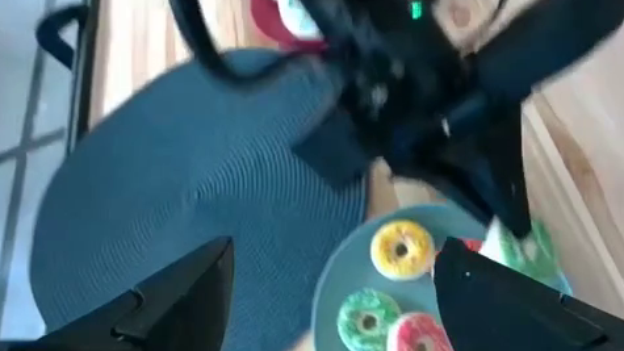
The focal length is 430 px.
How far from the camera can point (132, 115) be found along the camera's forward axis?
21.30 inches

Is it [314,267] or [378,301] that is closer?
[378,301]

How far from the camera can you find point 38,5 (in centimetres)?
275.5

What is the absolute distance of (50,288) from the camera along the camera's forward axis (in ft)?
1.48

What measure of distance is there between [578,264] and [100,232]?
0.46m

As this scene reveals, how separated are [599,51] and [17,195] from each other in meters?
2.41

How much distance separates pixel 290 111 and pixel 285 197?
0.10 m

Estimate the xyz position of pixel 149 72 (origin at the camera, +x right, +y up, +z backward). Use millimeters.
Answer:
(-219, 137, -568)

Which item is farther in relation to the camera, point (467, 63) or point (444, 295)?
point (467, 63)

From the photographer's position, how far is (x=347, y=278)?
351mm

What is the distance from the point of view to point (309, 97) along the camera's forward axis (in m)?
0.45

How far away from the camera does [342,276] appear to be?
352 mm

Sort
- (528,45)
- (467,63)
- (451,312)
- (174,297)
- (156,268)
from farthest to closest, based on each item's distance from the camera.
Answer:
(156,268)
(467,63)
(528,45)
(451,312)
(174,297)

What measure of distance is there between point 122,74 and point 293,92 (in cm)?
27.8

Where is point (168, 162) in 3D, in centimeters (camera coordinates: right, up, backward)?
(-16.5, 1.5, -48.5)

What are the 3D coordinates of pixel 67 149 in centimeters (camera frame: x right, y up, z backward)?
(-31.7, 3.4, -54.2)

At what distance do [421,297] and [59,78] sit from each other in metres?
2.58

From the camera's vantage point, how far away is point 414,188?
0.37 metres

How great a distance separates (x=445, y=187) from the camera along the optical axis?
24.9 centimetres

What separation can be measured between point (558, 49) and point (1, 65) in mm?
3252

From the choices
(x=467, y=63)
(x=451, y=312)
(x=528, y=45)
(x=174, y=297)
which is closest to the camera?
(x=174, y=297)

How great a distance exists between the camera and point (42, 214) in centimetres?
50.3

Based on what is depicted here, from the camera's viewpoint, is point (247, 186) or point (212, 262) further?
point (247, 186)
